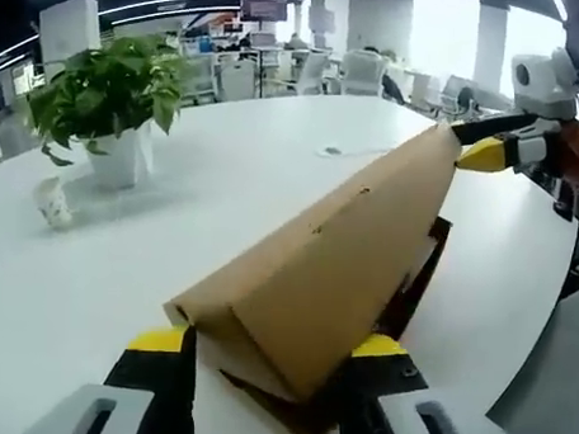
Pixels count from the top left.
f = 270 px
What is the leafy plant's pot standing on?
The white table

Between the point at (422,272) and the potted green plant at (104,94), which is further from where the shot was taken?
potted green plant

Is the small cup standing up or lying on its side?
The small cup is standing upright.

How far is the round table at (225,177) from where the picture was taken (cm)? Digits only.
52.5

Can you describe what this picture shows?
Robot grippers are handling a brown cardboard object over a white table in an office, with a leafy plant and a small cup nearby.

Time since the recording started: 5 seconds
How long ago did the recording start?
The recording started 5 seconds ago.

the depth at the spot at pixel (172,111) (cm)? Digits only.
38.6

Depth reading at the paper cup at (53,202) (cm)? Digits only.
33.7

